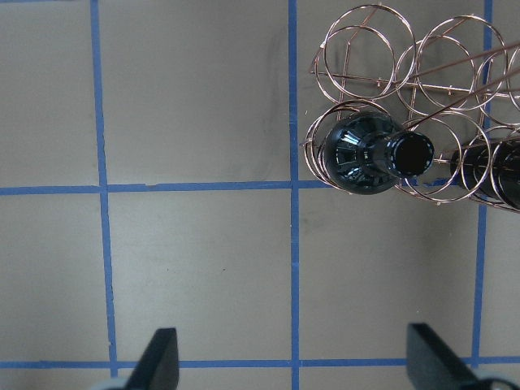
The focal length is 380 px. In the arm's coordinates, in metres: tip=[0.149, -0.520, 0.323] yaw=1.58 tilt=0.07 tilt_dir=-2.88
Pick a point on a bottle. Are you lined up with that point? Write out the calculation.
Bottle: pixel (369, 152)
Where the gripper would land: (276, 229)
Gap right in the picture ≈ 0.066 m
Gap up in the picture ≈ 0.082 m
Picture right, in the arm's axes = (cos(yaw), sin(yaw)) = (cos(1.58), sin(1.58)) = (-0.009, 1.000)
Picture up, in the arm's axes = (-sin(yaw), cos(yaw)) = (-1.000, -0.009)
Move = gap right · picture right + gap up · picture up = 0.066 · (-0.009, 1.000) + 0.082 · (-1.000, -0.009) = (-0.083, 0.065) m
New position = tip + move = (0.149, -0.520) + (-0.083, 0.065) = (0.066, -0.455) m
Distance to move = √((-0.083)² + 0.065²) = 0.105 m
Lined up (within 0.02 m)? 0.105 ≥ 0.02, so no
